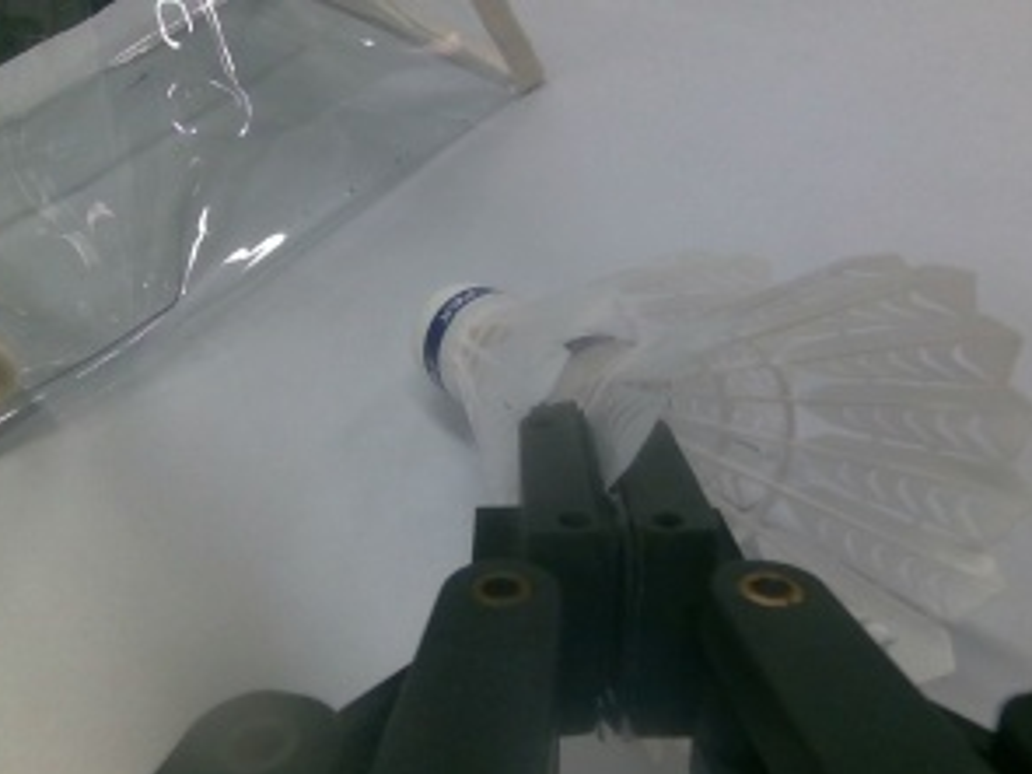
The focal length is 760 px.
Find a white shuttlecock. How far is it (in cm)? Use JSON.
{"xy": [823, 379], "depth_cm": 12.2}
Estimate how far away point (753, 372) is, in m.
0.12
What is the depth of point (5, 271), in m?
0.25
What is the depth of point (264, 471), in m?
0.18
